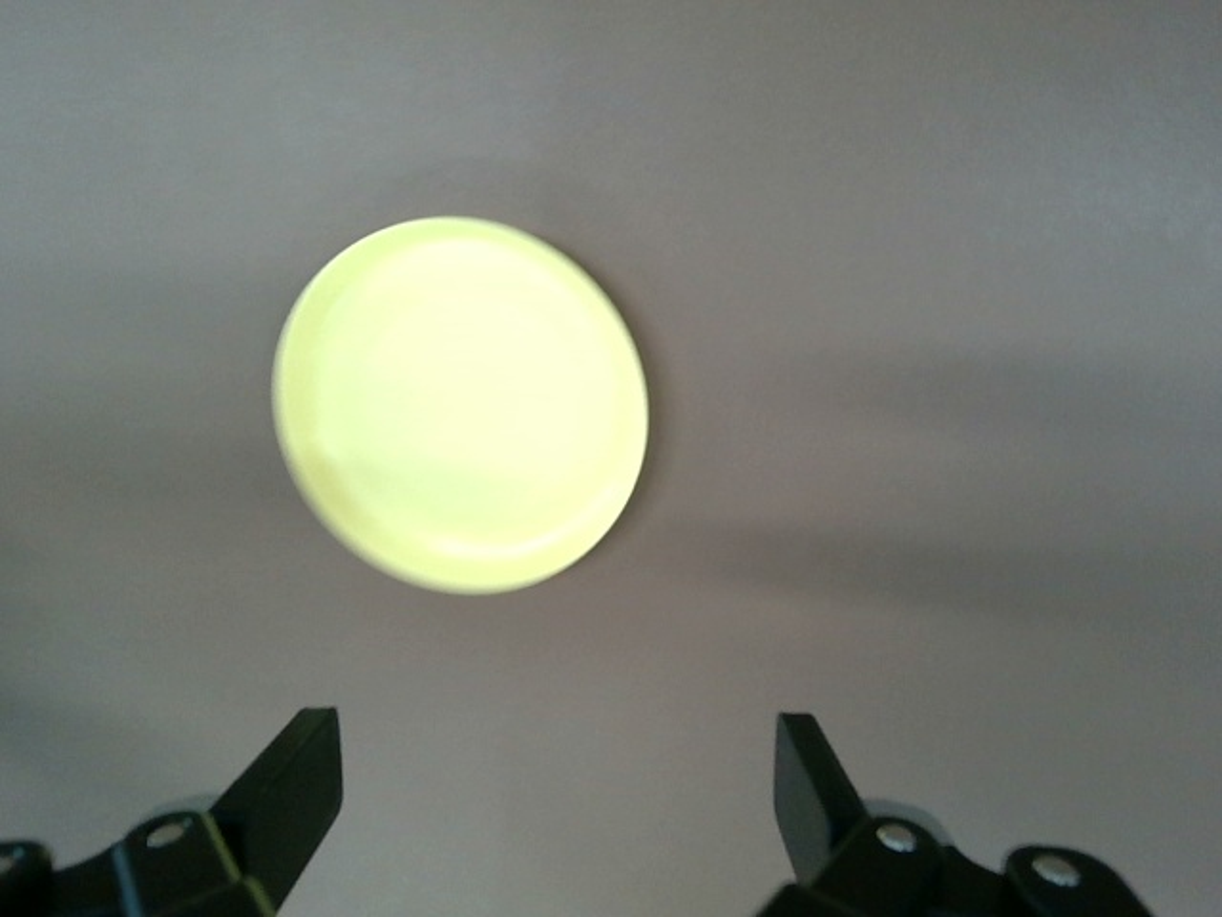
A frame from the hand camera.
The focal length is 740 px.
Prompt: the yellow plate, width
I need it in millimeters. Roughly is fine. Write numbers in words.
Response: one hundred eighty-nine millimetres

